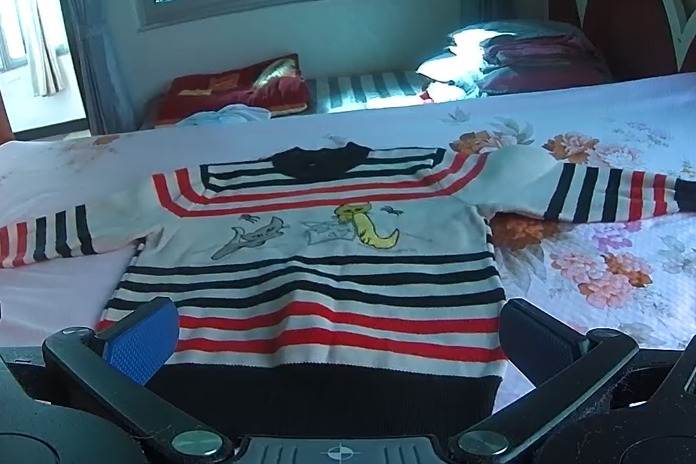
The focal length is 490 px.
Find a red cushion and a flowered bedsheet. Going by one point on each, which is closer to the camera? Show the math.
Red cushion: at (274, 85), depth ~ 185.6 cm
Flowered bedsheet: at (654, 268), depth ~ 44.4 cm
Depths: 44.4 < 185.6
Answer: flowered bedsheet
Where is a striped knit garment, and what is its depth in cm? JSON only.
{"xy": [349, 259], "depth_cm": 53.9}
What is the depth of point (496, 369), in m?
0.370
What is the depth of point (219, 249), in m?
0.585
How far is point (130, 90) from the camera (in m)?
2.235
